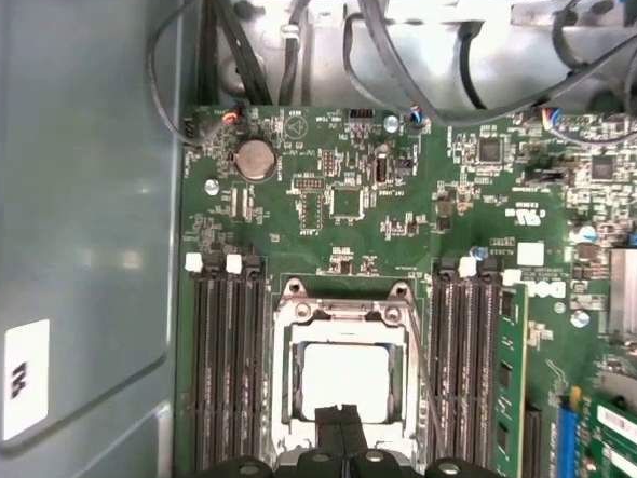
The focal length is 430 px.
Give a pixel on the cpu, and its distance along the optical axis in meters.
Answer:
[347, 377], 0.216 meters

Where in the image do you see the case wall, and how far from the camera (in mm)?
(78, 202), 141 mm

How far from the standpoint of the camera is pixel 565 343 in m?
0.221

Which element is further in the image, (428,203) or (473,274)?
(428,203)

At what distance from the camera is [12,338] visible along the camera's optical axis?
0.112m

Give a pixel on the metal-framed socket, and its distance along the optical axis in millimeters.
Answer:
[289, 344], 221 millimeters

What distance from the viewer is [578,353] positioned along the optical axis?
22.0cm

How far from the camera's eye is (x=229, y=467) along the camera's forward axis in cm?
10.1

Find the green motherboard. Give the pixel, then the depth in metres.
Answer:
[338,191], 0.228 metres

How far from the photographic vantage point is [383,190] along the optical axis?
0.227m

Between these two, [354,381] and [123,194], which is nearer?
[123,194]

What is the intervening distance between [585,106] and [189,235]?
22.7 cm

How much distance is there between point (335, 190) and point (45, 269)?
14.0 centimetres

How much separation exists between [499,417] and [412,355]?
0.051 m

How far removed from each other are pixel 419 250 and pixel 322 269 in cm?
5.2

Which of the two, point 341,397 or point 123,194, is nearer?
point 123,194

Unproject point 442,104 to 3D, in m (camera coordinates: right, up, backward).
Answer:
(0.068, 0.075, -0.239)

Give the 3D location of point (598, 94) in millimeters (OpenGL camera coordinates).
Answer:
(153, 79, -236)

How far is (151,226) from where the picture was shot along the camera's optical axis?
20.0cm

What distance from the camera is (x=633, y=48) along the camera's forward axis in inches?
8.72

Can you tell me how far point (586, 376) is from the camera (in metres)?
0.220
